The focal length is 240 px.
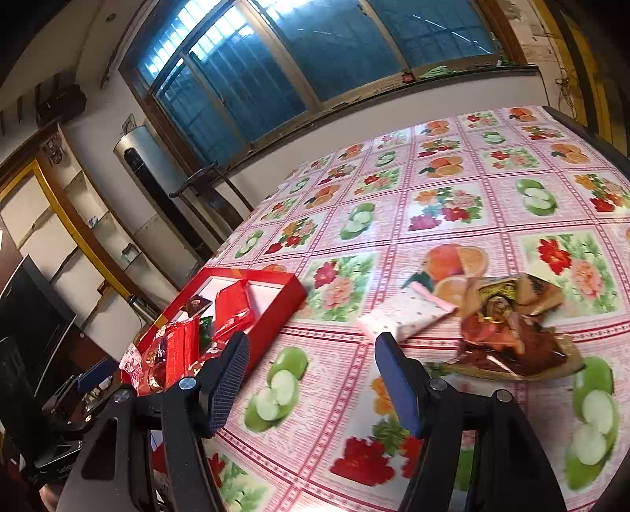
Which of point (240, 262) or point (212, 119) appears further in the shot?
point (212, 119)

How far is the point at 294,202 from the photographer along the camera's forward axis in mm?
531

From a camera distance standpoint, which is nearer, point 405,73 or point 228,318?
point 228,318

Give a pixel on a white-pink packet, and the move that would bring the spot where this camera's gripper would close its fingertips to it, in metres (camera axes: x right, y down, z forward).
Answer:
(406,313), offset (0.065, -0.007, 0.029)

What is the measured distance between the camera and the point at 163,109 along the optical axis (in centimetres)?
153.5

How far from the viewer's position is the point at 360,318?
187mm

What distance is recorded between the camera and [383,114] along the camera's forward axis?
41.60 inches

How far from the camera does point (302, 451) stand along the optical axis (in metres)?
0.13

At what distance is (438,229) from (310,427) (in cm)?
22.4

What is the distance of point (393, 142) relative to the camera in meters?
0.52

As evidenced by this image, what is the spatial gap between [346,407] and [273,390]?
71mm

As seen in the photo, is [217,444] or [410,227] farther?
[410,227]

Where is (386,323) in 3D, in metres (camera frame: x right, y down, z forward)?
(0.052, 0.036, 0.159)

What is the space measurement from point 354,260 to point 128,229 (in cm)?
207.0

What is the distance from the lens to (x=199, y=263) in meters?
2.09

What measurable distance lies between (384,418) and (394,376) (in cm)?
6.9

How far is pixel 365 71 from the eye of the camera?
99.5cm

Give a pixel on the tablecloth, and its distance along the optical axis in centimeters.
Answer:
[453,189], 26.4 centimeters

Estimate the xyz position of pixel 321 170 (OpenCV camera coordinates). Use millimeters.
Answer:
(28, -277, 625)
